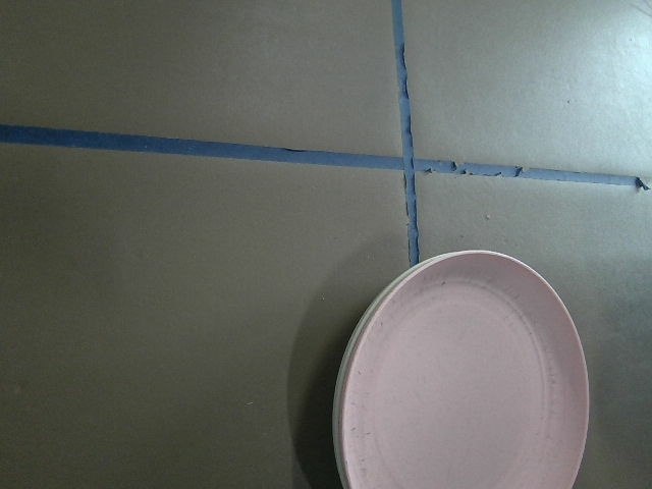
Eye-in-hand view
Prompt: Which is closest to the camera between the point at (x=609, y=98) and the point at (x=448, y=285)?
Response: the point at (x=448, y=285)

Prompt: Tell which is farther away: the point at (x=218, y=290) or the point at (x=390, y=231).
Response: the point at (x=390, y=231)

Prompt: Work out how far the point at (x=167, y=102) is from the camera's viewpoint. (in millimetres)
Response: ~294 millimeters

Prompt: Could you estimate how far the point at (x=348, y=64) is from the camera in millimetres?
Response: ~355 millimeters

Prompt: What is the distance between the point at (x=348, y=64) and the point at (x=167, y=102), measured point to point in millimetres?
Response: ~139 millimeters

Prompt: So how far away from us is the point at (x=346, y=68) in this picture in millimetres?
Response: ~353 millimeters

